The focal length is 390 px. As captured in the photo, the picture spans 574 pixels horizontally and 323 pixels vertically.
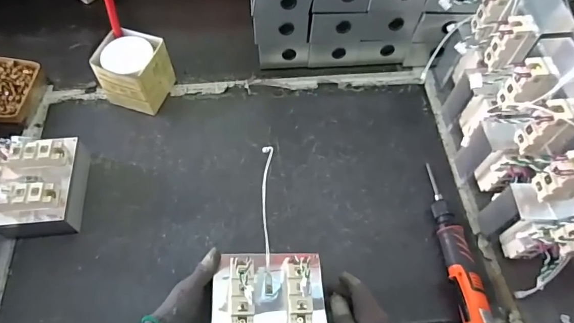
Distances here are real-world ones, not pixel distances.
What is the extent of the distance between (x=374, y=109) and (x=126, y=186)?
0.514 metres

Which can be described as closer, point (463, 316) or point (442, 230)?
point (463, 316)

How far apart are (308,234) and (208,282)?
0.203 metres

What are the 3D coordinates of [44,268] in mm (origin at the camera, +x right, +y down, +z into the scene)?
(-396, 176, 622)

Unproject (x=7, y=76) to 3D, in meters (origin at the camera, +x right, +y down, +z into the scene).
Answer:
(-0.569, -0.173, 0.790)

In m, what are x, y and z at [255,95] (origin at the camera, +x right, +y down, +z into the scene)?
(-0.066, -0.137, 0.818)

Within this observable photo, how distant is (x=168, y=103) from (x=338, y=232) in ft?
1.423

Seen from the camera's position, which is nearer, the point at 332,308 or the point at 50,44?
the point at 332,308

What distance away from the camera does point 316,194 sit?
713 millimetres

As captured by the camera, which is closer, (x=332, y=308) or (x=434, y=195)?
(x=332, y=308)

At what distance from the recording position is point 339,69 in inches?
34.42

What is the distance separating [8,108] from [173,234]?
1.409ft

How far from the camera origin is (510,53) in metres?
0.675

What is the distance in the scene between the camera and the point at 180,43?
0.883m

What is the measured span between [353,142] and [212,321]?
0.432 m

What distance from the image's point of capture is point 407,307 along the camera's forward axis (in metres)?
0.621

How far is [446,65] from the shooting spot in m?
0.865

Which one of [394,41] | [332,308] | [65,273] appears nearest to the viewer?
[332,308]

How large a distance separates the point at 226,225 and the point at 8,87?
0.535 m

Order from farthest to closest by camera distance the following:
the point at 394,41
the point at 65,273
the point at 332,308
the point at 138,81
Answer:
the point at 394,41
the point at 138,81
the point at 65,273
the point at 332,308

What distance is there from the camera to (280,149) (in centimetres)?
76.1

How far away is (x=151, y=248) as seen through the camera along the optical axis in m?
0.656

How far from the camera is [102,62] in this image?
2.341 ft
